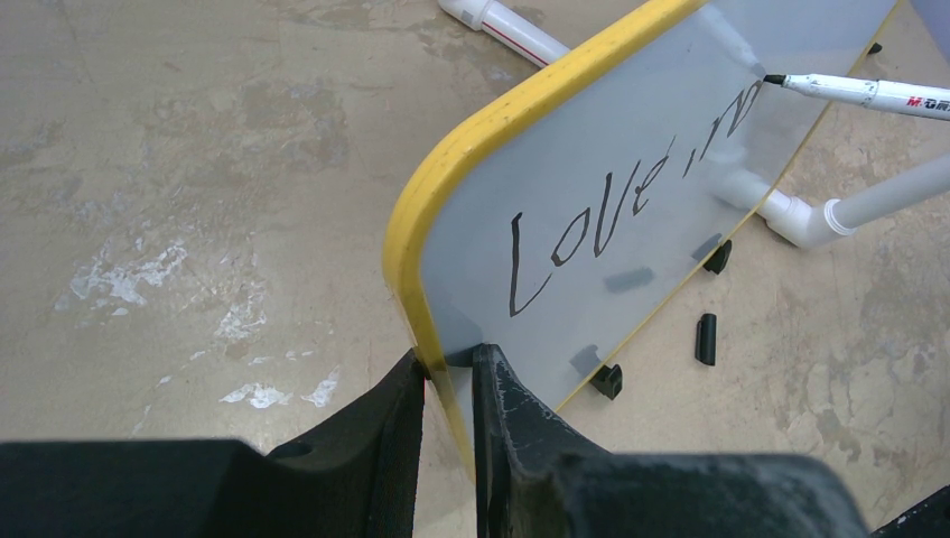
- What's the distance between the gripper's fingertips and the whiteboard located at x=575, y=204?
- ~5.7 cm
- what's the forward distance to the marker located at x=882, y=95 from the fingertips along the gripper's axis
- ~7.6 cm
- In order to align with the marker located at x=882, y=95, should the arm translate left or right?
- right
